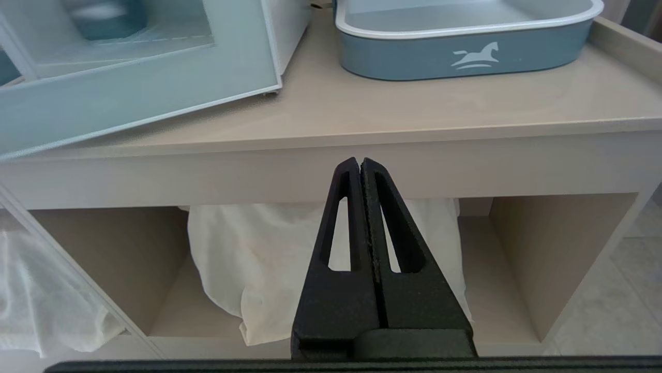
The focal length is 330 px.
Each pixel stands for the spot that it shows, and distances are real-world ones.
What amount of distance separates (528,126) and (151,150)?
15.81 inches

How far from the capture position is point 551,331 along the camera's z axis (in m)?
0.613

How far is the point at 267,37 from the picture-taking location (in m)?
0.373

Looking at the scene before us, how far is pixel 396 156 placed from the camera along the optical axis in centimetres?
36.5

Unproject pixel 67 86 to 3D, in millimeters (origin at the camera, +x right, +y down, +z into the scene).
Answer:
(-271, -102, 346)

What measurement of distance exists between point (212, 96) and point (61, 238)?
37.2 cm

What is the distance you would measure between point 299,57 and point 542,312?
0.639 meters

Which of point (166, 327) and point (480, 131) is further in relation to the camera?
point (166, 327)

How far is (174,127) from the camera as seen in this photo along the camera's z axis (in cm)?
40.0

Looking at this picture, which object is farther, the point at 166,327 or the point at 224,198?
the point at 166,327

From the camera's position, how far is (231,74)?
395 mm

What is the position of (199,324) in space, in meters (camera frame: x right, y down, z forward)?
(-0.289, 0.305, 0.739)

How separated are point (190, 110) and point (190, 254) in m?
0.597

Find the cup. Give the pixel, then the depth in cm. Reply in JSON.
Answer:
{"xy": [106, 18], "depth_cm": 50.1}

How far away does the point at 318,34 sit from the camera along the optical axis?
2.006ft

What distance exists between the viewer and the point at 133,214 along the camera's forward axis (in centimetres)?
70.0

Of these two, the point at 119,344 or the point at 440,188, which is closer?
the point at 440,188

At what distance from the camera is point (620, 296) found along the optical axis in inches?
42.57
